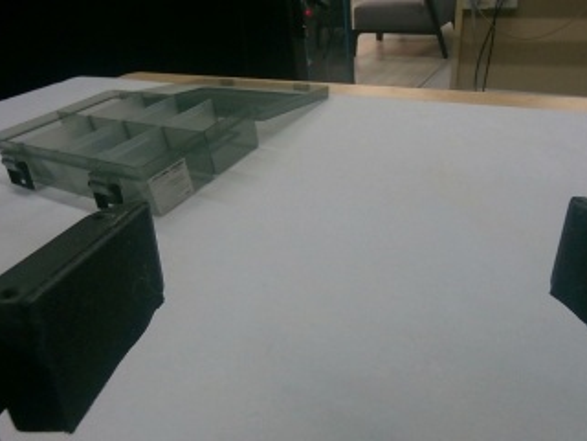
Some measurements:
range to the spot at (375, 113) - 40.9cm.
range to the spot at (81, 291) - 6.6cm.
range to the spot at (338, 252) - 23.7cm.
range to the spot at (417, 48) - 317.1cm.
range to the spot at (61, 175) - 33.3cm.
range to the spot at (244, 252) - 25.1cm.
